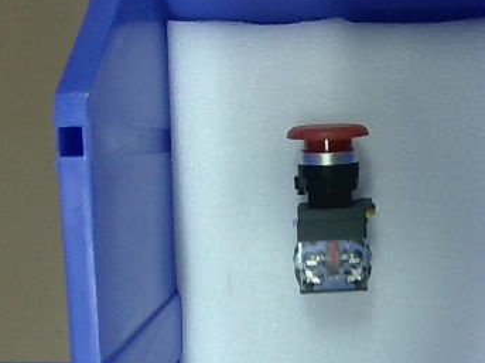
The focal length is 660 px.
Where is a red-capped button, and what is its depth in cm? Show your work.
Position in the image: (321, 136)
Opposite edges: (290, 139), (362, 136)
Size in pixels = sqrt((362 - 290)^2 + (139 - 136)^2) = 72 px
Real size ≈ 3.5 cm
Depth = focal length * real size / size in pixels = 660 * 3.5 / 72 = 32.1 cm
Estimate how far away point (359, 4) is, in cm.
32.0
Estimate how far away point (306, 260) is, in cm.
32.8
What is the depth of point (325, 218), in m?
0.325
